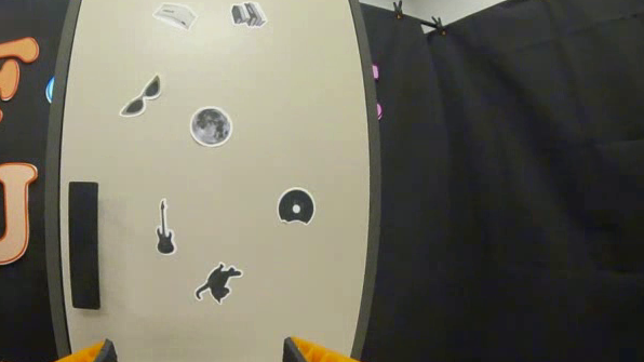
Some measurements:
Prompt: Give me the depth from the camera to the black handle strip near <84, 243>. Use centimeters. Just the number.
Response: 25.2

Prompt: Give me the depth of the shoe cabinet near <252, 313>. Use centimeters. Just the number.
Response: 34.8

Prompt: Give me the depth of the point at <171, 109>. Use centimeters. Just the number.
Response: 32.0

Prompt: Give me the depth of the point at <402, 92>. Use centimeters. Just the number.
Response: 114.4

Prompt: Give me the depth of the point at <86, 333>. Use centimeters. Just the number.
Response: 26.9

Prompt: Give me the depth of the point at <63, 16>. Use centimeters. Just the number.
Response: 65.3

